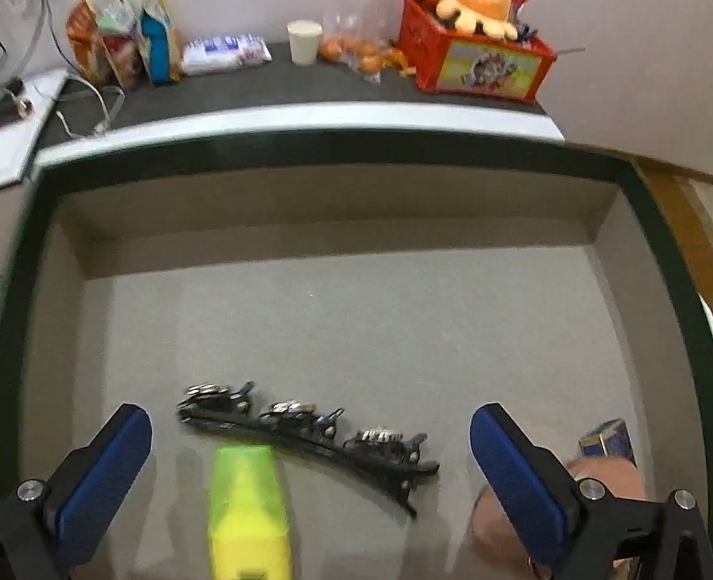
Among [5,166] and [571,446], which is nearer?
[571,446]

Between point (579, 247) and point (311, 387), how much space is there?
0.561 feet

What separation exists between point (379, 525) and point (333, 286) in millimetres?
99

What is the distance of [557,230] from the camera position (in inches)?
7.89

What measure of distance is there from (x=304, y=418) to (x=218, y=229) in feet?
0.295

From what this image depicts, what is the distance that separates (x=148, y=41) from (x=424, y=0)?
59.9 centimetres

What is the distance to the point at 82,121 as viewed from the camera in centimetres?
59.8

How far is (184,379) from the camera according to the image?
136 mm

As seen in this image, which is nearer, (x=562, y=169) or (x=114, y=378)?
(x=114, y=378)

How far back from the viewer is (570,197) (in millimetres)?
179

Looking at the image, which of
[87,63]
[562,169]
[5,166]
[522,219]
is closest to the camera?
[562,169]

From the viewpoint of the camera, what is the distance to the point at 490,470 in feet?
0.324

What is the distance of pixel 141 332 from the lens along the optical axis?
141mm

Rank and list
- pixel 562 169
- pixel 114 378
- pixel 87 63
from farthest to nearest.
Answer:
pixel 87 63, pixel 562 169, pixel 114 378

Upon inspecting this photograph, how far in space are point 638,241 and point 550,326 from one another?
0.231 ft

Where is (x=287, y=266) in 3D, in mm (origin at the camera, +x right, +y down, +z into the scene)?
(-30, -10, 164)

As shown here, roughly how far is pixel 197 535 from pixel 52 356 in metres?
0.088

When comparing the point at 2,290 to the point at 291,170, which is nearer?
the point at 2,290

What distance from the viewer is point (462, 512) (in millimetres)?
130

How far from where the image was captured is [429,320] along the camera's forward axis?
0.164 metres

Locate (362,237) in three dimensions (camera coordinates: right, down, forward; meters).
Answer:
(0.003, -0.024, 0.176)

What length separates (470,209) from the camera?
0.182m

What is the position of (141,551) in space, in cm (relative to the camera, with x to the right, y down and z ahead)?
(-7.6, 9.8, 10.3)
